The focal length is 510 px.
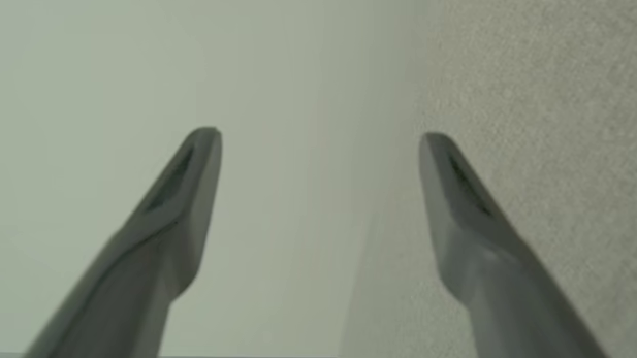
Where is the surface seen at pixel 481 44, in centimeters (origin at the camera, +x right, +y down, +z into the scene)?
(8.8, -7.2, 26.4)

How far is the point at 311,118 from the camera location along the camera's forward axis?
2.707 ft

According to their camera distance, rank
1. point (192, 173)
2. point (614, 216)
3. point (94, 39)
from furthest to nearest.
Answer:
1. point (94, 39)
2. point (614, 216)
3. point (192, 173)

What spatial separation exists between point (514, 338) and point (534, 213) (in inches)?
6.04

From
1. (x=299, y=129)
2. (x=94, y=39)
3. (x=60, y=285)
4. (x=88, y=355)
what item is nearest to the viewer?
(x=88, y=355)

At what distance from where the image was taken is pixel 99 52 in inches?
28.71

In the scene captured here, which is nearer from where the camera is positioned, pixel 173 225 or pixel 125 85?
pixel 173 225

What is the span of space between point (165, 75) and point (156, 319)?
2.415ft

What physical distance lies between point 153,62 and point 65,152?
24.5 cm

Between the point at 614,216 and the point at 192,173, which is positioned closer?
the point at 192,173

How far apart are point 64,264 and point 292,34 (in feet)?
2.26

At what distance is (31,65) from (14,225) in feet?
1.21

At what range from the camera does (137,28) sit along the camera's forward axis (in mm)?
706

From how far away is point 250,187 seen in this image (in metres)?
0.93

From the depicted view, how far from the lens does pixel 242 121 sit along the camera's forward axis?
824mm

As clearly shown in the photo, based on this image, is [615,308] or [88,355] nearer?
[88,355]

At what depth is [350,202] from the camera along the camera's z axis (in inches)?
37.89

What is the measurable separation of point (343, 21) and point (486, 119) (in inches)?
19.66

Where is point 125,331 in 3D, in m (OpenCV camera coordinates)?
(-0.025, 0.020, 0.069)

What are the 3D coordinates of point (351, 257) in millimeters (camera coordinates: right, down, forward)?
(68, 157, 1063)

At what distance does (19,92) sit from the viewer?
0.77 meters

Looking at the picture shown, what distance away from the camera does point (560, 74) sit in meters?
0.19

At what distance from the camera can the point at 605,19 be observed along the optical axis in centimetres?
16.6
